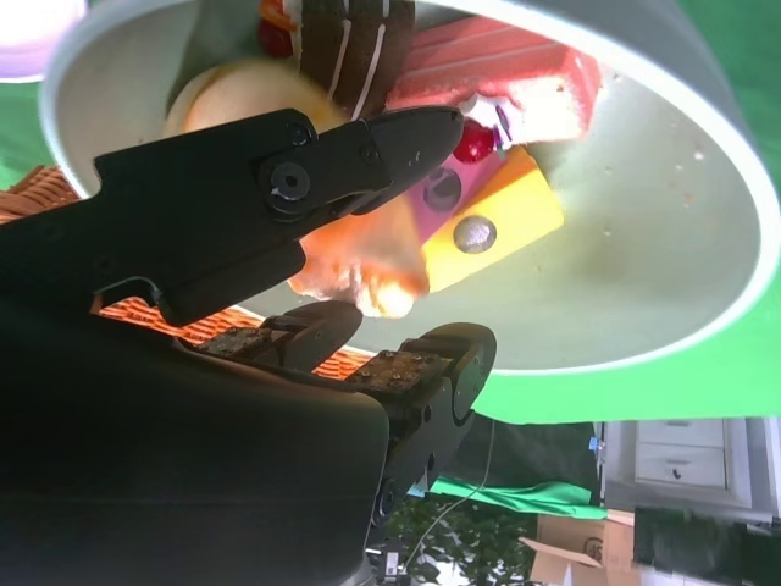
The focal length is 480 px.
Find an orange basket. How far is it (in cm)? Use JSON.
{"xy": [44, 189], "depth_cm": 23.6}
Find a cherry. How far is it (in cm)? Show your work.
Position in the image: (478, 143)
Edges: (469, 163), (482, 126)
Apparent size = √((482 - 469)² + (163 - 126)²) = 39 px
Physical size ≈ 1.3 cm
Distance = focal length × physical size / apparent size = 480 × 1.3 / 39 = 16.0 cm
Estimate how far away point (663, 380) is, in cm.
46.4
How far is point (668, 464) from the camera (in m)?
1.874
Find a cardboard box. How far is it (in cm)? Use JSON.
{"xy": [594, 549], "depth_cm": 194.8}
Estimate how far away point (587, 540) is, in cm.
198.9
